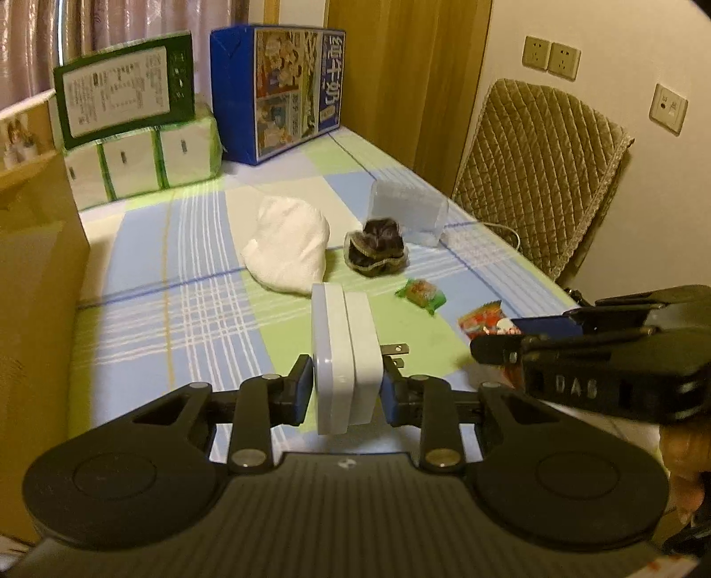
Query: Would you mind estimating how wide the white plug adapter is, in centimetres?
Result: 2.8 centimetres
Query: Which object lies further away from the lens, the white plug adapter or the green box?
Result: The green box
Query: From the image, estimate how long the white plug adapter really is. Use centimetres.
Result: 6.4 centimetres
